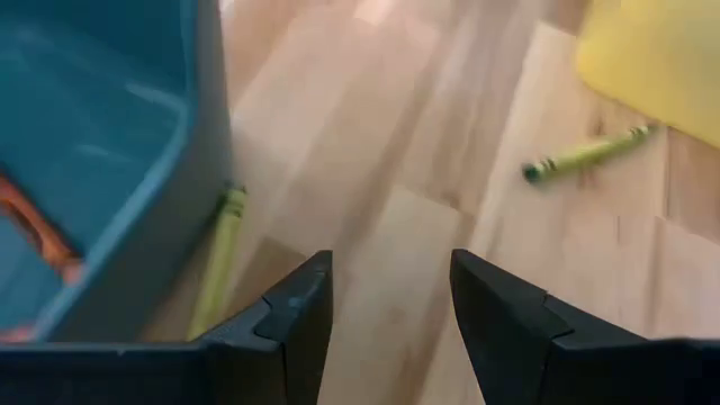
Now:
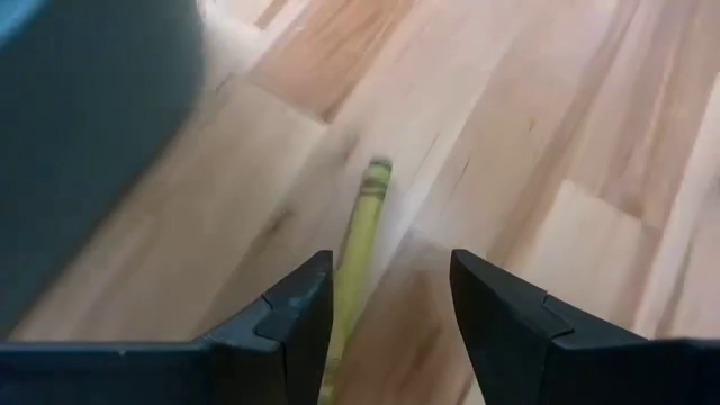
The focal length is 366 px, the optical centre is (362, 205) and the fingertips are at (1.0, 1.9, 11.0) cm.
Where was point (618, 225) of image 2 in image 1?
[439, 215]
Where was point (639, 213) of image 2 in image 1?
[456, 204]
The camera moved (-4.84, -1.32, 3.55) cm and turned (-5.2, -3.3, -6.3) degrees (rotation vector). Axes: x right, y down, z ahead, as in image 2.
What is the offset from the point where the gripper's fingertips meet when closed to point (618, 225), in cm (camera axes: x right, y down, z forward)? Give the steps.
In image 1: (439, 215)
Lens distortion: small
With the camera's turn undone = (439, 215) rotated by (5.2, 3.3, 6.3) degrees = (462, 191)
Disparity in x = 462 - 618 = -156 px
Pixels from centre = 462 - 362 = 100 px
Depth = (focal length × move right - pixels from centre × move ahead) / disparity = (366 × (-4.84) - 100 × 3.55) / (-156) = (-1771.44 - 355) / (-156) = -2126.44 / (-156) = 13.6 cm
Right of the camera = (x - centre x) × depth / focal length = (618 - 362) × 13.6 / 366 = 9.5 cm
Down from the camera = (y - centre y) × depth / focal length = (225 - 205) × 13.6 / 366 = 0.7 cm
From the fingertips = (right, down, depth) - fingertips = (9.5, 0.7, 13.6) - (1.0, 1.9, 11.0) = (8.5, -1.2, 2.6) cm
If I closed now, would that point be between the fingertips? no
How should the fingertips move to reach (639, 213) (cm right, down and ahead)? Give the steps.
In image 1: (456, 204)
Lens distortion: small
With the camera's turn undone = (456, 204) rotated by (5.2, 3.3, 6.3) degrees = (481, 182)
Disparity in x = 481 - 639 = -158 px
Pixels from centre = 481 - 362 = 119 px
Depth = (focal length × move right - pixels from centre × move ahead) / disparity = (366 × (-4.84) - 119 × 3.55) / (-158) = (-1771.44 - 422.45) / (-158) = -2193.89 / (-158) = 13.9 cm
Right of the camera ≈ 10.7 cm
Down from the camera ≈ 0.3 cm
From the fingertips = (right, down, depth) - fingertips = (10.7, 0.3, 13.9) - (1.0, 1.9, 11.0) = (9.7, -1.6, 2.9) cm
If I closed now, would that point be between the fingertips? no
